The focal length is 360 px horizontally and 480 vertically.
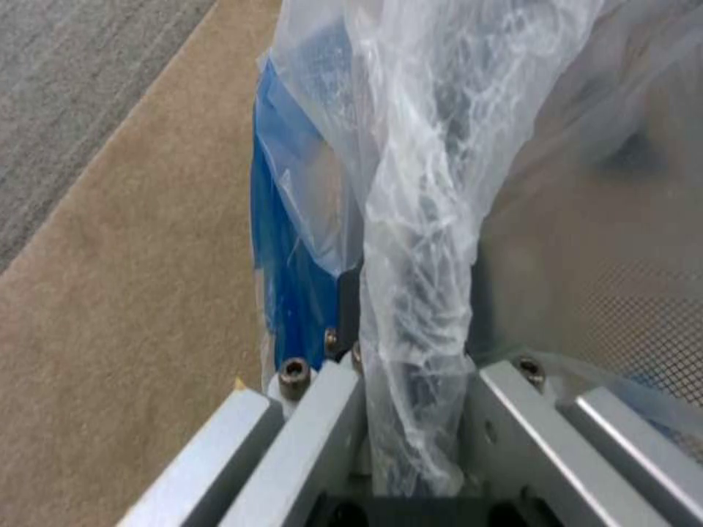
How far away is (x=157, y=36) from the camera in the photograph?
524 mm

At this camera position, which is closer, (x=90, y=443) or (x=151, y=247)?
(x=90, y=443)

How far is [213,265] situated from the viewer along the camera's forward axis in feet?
1.327

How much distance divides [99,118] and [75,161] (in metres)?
0.057

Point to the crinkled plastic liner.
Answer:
(417, 241)

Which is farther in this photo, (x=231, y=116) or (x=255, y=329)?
(x=231, y=116)

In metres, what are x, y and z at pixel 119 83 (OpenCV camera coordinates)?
(-0.316, -0.191, 0.487)

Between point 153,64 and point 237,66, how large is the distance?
11.9cm

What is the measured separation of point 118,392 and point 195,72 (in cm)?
33.6

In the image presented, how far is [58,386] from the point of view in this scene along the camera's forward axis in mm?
346

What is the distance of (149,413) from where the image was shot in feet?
1.133

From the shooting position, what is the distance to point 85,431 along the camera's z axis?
334mm

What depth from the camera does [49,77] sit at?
0.481 metres

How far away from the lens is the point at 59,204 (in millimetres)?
412

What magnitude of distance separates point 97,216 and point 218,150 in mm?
150

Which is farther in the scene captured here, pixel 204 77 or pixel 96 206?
pixel 204 77

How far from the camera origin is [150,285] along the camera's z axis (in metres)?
0.389

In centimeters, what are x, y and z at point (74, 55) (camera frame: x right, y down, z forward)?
(-38.7, -22.4, 49.7)
